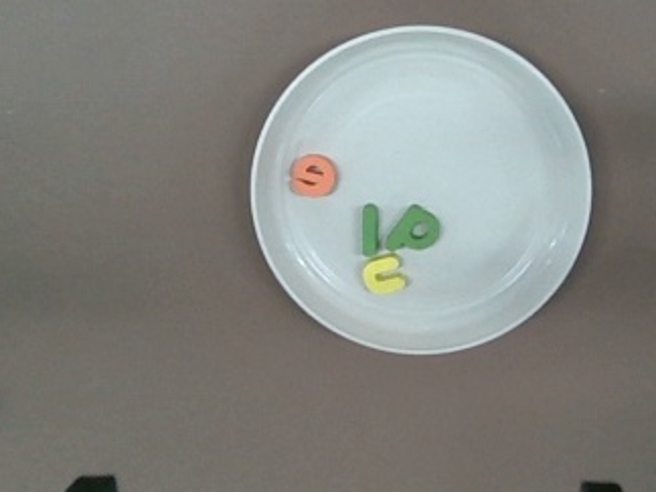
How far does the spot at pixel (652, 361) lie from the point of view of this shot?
0.494 m

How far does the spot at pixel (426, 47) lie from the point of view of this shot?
0.434 m

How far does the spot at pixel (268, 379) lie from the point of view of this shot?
0.531 m

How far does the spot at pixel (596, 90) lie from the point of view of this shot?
0.445 m

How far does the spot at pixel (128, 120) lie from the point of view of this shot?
0.485 m

